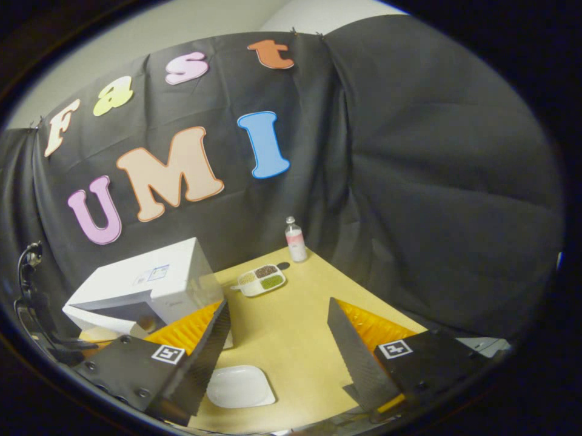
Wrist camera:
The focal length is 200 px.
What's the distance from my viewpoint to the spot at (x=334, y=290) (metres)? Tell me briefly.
Looking through the camera, the spot at (x=334, y=290) is about 0.547m away.
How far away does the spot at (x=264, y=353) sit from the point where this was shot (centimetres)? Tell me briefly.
Measured from the camera, the spot at (x=264, y=353) is 34.7cm away.
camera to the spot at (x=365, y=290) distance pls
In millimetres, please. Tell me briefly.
Seen from the camera, the spot at (x=365, y=290) lies at a depth of 510mm.
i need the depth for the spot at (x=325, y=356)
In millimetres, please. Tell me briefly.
From where the picture was taken, the spot at (x=325, y=356) is about 315mm away.
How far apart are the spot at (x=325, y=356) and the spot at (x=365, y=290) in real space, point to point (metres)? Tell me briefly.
A straight line from the spot at (x=325, y=356) to the spot at (x=365, y=290) would be 0.261m long.
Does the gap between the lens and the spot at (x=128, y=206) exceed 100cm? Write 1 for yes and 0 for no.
0
